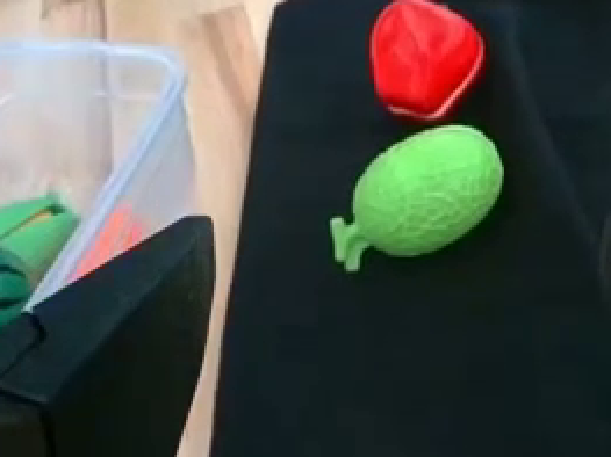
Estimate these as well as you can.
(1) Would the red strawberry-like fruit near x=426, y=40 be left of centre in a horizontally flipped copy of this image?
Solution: yes
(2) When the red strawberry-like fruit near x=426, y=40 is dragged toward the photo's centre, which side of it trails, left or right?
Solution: right
